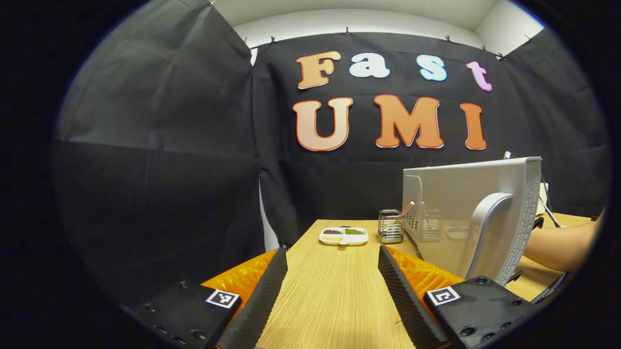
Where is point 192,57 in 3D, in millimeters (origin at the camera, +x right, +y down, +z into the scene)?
(-536, -566, 535)

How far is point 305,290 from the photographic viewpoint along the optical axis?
303 millimetres

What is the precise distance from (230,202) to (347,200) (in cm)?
58.8

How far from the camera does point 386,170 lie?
0.879 metres

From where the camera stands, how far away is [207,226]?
652 millimetres

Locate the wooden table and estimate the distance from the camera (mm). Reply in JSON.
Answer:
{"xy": [333, 306], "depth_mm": 244}

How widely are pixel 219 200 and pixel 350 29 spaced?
1525mm

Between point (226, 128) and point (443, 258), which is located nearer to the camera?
point (443, 258)

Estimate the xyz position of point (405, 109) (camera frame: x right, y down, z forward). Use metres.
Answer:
(0.488, -0.382, 0.823)

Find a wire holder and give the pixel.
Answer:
(391, 226)

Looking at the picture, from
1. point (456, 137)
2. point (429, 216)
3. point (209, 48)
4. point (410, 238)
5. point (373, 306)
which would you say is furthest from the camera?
point (456, 137)

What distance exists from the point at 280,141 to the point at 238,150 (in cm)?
27.4

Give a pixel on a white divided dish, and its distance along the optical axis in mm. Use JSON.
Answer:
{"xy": [344, 236], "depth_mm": 592}

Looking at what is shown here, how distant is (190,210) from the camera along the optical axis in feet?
1.904

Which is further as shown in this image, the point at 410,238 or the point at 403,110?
the point at 403,110

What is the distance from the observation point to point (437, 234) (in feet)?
1.024

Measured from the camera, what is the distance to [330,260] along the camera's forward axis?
1.457ft

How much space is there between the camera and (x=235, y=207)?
2.727 feet

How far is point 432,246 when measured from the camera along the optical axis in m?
0.326

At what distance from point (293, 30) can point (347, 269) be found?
1650 millimetres
